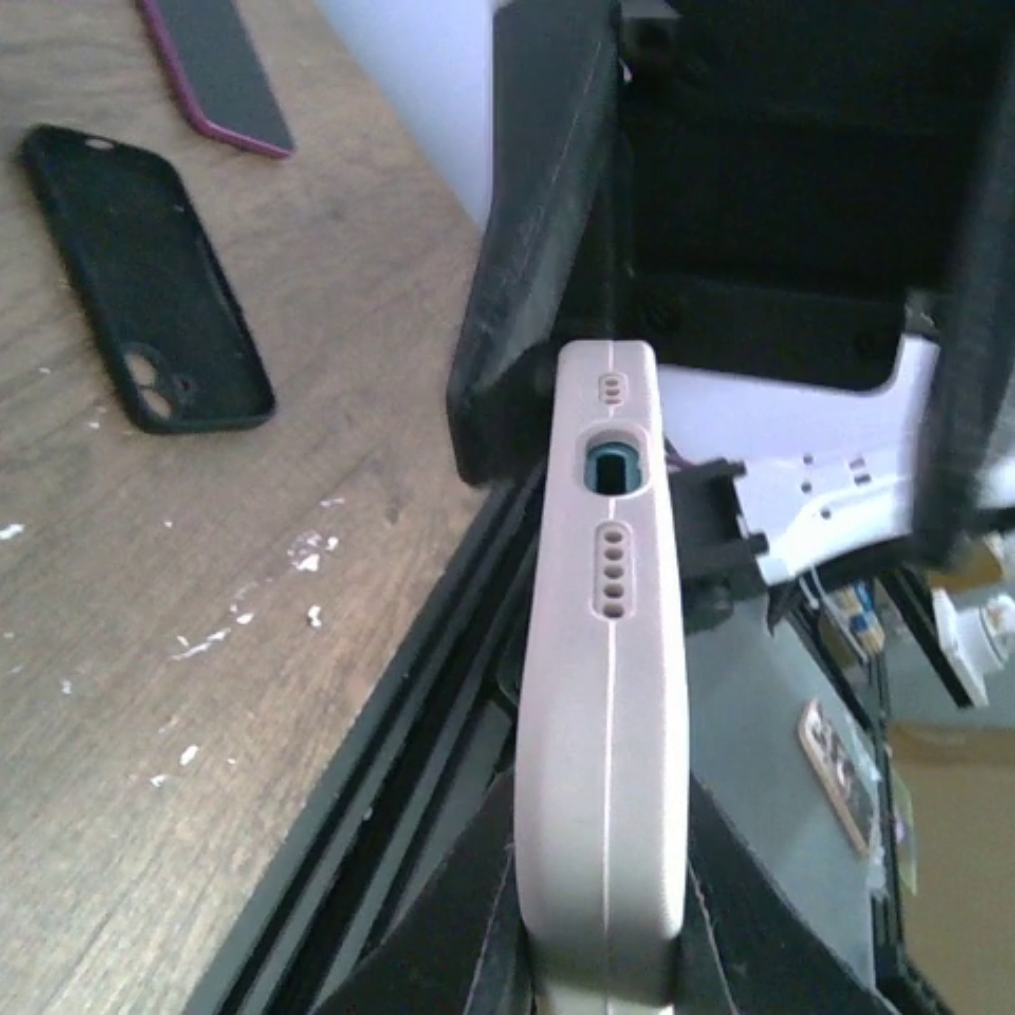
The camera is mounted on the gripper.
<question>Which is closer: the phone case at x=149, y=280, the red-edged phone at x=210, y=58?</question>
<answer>phone case</answer>
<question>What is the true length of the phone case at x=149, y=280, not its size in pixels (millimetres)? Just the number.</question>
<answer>153</answer>
